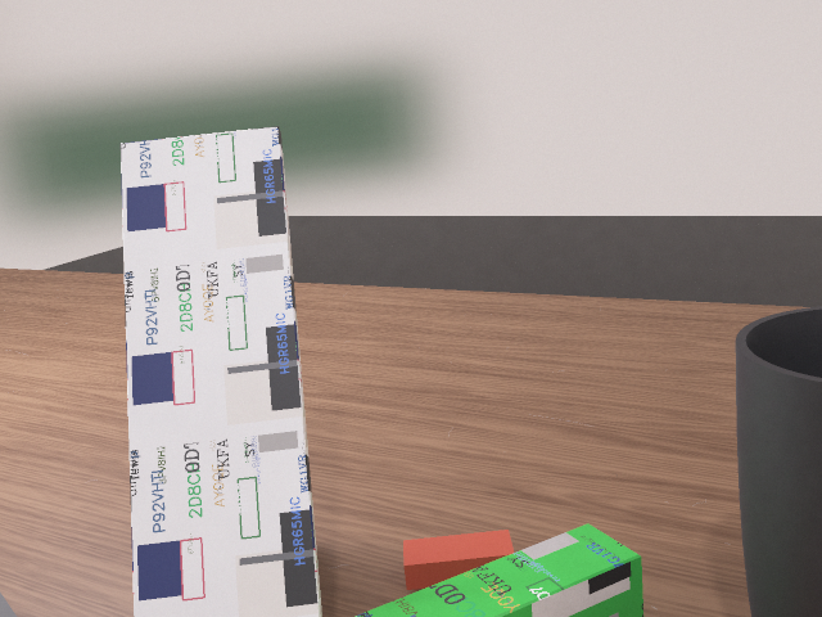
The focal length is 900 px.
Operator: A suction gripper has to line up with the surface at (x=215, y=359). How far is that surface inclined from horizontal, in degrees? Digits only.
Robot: 58
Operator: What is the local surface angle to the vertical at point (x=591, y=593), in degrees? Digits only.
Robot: 0
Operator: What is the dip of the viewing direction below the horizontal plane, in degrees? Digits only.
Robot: 15
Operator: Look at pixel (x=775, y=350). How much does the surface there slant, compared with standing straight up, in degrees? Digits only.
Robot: 0
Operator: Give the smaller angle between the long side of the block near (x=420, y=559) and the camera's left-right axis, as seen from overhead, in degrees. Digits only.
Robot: 1
